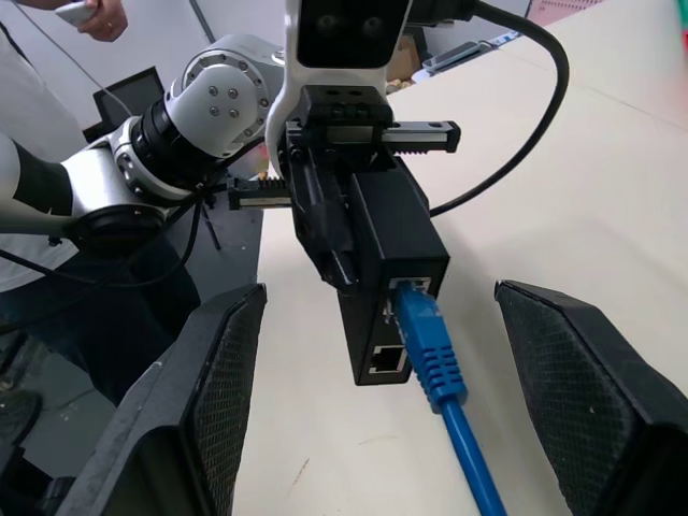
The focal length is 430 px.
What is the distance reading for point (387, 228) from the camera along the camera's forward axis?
127 millimetres

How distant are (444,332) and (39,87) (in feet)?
2.705

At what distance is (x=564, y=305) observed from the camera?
0.256 feet

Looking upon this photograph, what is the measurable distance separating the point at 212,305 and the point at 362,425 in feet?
0.606

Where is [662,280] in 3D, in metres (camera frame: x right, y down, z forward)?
(0.186, 0.012, 0.243)

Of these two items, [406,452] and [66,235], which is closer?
[406,452]

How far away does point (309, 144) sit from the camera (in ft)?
0.574

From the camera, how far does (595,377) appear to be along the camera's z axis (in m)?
0.065

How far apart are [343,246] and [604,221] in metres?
0.238

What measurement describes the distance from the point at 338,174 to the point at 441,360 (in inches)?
3.73

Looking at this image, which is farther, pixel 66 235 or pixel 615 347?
pixel 66 235

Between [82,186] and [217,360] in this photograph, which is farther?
[82,186]

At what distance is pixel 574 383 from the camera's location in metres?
0.070

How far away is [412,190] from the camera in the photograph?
5.54 inches

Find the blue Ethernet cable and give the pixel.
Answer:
(435, 356)

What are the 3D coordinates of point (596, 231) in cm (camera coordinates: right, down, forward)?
(17.4, -1.9, 28.8)

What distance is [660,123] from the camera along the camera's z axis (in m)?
0.353

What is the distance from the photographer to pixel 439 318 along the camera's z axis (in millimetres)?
111
